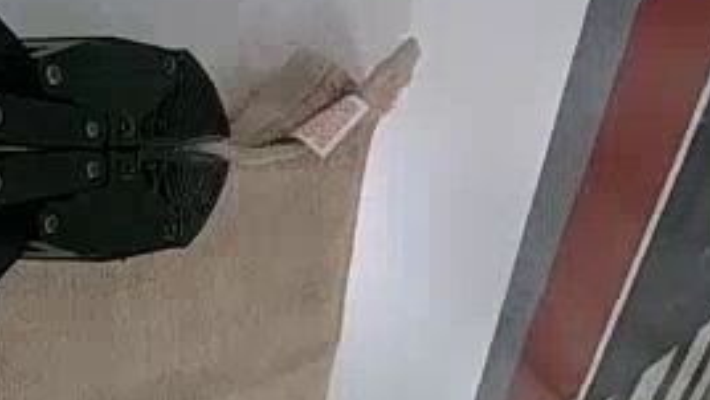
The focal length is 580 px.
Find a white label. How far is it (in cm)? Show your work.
Location: (332, 125)
Edges: (309, 145), (357, 96)
Span in the image = √((357 − 309)² + (145 − 96)²) = 69 px
True span ≈ 3.4 cm
Distance = focal length × true span / span in the image = 580 × 3.4 / 69 = 28.6 cm
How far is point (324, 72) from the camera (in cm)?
26.8
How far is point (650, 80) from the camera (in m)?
2.298
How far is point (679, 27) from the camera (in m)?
2.265
